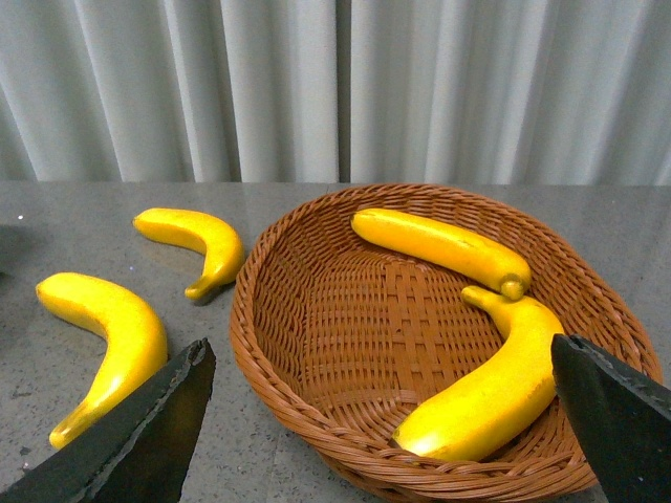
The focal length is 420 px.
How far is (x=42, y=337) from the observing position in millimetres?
346

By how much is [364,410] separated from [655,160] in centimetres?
65.2

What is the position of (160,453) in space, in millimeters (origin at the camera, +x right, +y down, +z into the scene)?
(-33, 37, 79)

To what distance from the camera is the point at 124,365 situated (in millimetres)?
267

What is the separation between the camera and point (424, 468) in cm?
17.5

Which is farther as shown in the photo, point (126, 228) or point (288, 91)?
point (288, 91)

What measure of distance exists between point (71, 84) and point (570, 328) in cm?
73.3

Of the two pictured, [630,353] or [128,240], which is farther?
[128,240]

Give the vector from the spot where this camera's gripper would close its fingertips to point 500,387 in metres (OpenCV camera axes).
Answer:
(0.083, 0.050, 0.129)

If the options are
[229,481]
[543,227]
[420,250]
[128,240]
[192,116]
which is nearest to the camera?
[229,481]

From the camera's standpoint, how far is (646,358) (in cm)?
23.2

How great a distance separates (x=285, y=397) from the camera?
0.662 ft

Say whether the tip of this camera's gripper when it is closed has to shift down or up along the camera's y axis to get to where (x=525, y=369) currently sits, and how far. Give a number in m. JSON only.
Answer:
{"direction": "down", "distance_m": 0.043}

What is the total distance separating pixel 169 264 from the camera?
17.53 inches

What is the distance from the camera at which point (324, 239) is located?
0.424 m

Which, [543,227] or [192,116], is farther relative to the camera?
[192,116]

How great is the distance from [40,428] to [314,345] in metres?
0.187

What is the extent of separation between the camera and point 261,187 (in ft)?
2.132

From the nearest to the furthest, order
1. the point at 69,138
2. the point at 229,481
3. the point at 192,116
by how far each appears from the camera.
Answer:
the point at 229,481, the point at 192,116, the point at 69,138

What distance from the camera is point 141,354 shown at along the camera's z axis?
0.278 m

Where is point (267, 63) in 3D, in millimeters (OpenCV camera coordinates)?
(-98, -279, 600)

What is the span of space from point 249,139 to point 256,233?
20.3cm

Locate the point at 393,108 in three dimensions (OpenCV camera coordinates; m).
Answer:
(0.087, -0.225, 0.633)

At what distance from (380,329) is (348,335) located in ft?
0.086

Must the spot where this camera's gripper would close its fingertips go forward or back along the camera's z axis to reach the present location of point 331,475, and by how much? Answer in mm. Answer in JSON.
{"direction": "forward", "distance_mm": 138}

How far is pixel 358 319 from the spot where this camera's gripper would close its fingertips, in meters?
0.246

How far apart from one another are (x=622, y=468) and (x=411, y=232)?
1.084ft
